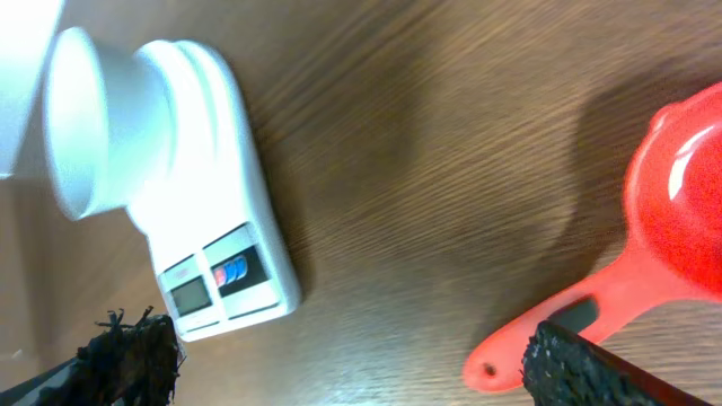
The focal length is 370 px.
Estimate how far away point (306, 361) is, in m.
0.235
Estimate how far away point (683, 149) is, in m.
0.103
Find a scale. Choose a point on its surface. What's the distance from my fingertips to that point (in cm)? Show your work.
Where the fingertips would meet: at (357, 337), depth ≈ 9.5 cm
Scale: at (174, 170), depth ≈ 24.6 cm
Ahead = object depth − fingertip depth = 24.6 − 9.5 = 15.1 cm
Right of the fingertips ≈ -12.4 cm
Down from the fingertips ≈ -5.6 cm
Distance = √(ahead² + right² + down²) = √(15.1² + (-12.4)² + (-5.6)²) = 20.3 cm
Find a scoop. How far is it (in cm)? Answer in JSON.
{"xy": [666, 270], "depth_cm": 10.3}
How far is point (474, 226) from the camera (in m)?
0.160
